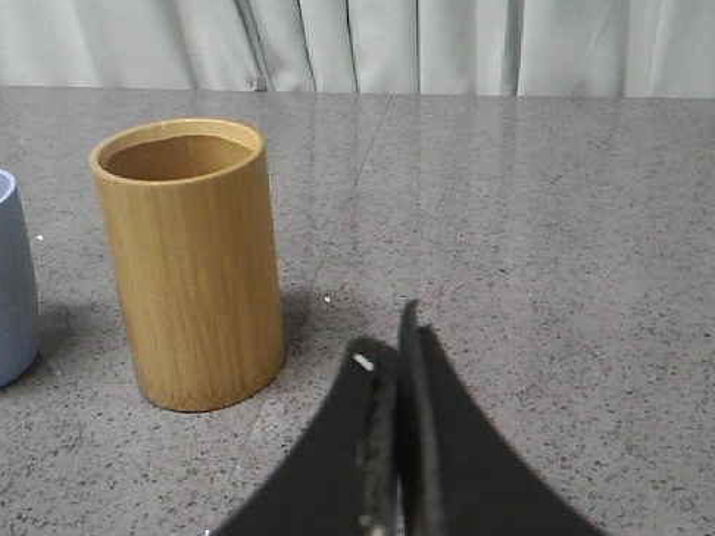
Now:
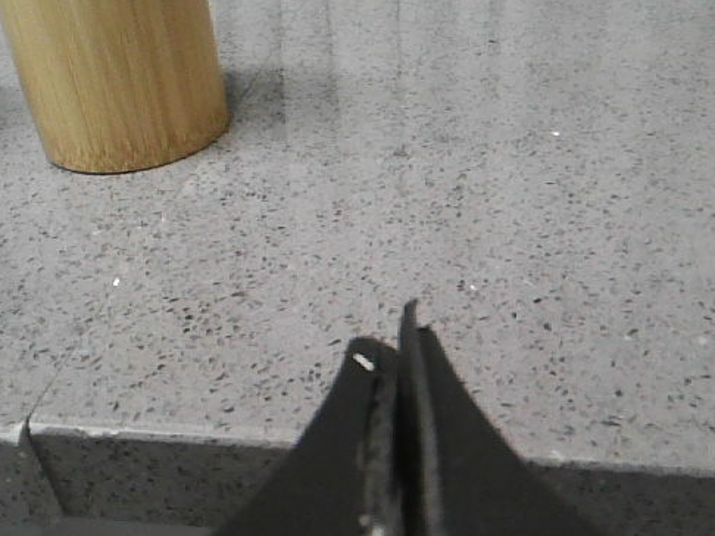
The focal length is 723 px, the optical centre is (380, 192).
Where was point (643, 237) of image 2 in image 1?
[618, 510]
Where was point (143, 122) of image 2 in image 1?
[222, 375]
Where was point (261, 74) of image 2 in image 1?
[309, 298]
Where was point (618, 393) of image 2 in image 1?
out of view
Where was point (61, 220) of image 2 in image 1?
[156, 462]
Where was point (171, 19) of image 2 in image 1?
[251, 298]
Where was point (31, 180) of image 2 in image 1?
[129, 415]
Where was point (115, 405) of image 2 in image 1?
out of view
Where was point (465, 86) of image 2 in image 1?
[479, 323]
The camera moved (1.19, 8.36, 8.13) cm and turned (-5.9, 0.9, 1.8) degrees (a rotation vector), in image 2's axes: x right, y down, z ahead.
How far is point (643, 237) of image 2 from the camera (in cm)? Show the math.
Match in image 1: (618, 510)
Lens distortion: small
Corrected for the turn = (618, 510) rotated by (5.9, -0.9, -1.8) degrees = (605, 416)
Parallax in y = 416 - 237 = 179 px
Pixels from centre = 416 - 192 = 224 px
Depth = (focal length · move down - pixels from centre · move ahead) / parallax = (723 · 8.36 - 224 · 8.13) / 179 = (6044.28 - 1821.12) / 179 = 4223.16 / 179 = 23.6 cm
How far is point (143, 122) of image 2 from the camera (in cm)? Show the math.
Match in image 1: (222, 375)
Lens distortion: small
Corrected for the turn = (222, 375) rotated by (5.9, -0.9, -1.8) degrees = (218, 303)
Parallax in y = 303 - 122 = 181 px
Pixels from centre = 303 - 192 = 111 px
Depth = (focal length · move down - pixels from centre · move ahead) / parallax = (723 · 8.36 - 111 · 8.13) / 181 = (6044.28 - 902.43) / 181 = 5141.85 / 181 = 28.4 cm
